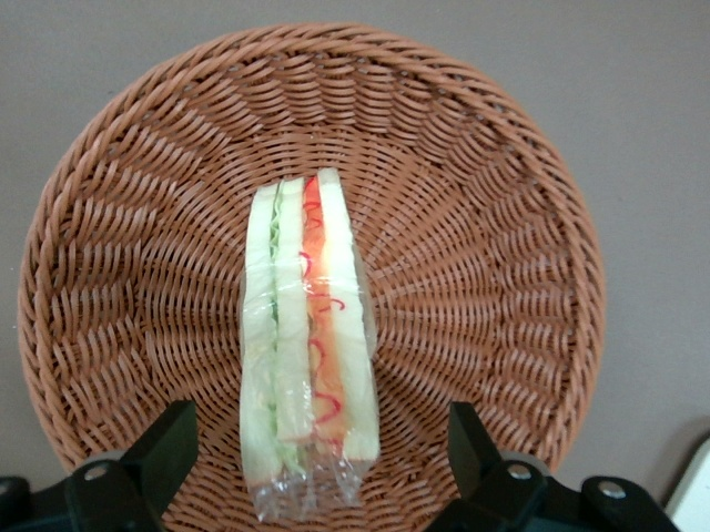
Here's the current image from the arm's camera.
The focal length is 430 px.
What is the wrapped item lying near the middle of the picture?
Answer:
It is a sandwich in clear plastic wrap.
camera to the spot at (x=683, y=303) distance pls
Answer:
282 millimeters
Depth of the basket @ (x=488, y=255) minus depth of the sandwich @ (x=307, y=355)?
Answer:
95 millimeters
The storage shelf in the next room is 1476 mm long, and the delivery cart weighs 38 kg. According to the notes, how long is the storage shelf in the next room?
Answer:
The storage shelf is 1476 mm long.
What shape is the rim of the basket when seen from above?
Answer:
Round, like a circle
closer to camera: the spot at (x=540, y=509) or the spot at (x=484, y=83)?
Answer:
The spot at (x=540, y=509)
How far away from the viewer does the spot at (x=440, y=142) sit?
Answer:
235 millimeters
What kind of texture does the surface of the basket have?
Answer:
A woven, wicker-like texture
